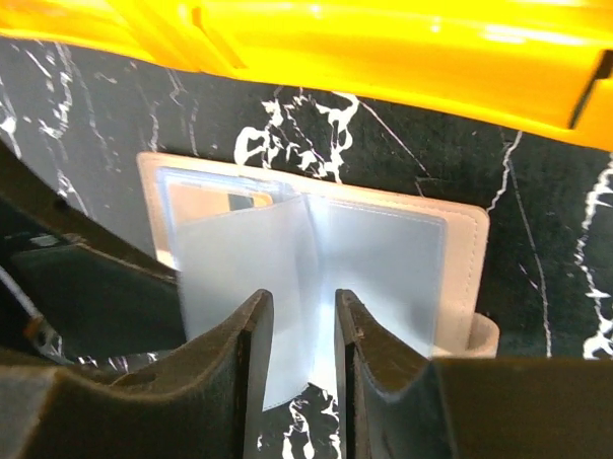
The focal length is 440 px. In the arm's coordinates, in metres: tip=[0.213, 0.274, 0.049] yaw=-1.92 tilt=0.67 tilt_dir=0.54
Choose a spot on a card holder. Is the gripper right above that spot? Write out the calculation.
Card holder: pixel (288, 233)
Where the gripper would land: (345, 260)
Error right in the picture ≈ -0.018 m
Error up in the picture ≈ 0.012 m
Picture right, in the arm's axes = (cos(yaw), sin(yaw)) = (cos(-1.92), sin(-1.92)) = (-0.342, -0.940)
Picture up, in the arm's axes = (-sin(yaw), cos(yaw)) = (0.940, -0.342)
Move = error right × picture right + error up × picture up = -0.018 × (-0.342, -0.940) + 0.012 × (0.940, -0.342) = (0.017, 0.013) m
Target = tip + move = (0.213, 0.274) + (0.017, 0.013) = (0.230, 0.287) m
Length of the move = √(0.017² + 0.013²) = 0.021 m
Lined up (within 0.02 m)? 0.021 ≥ 0.02, so no
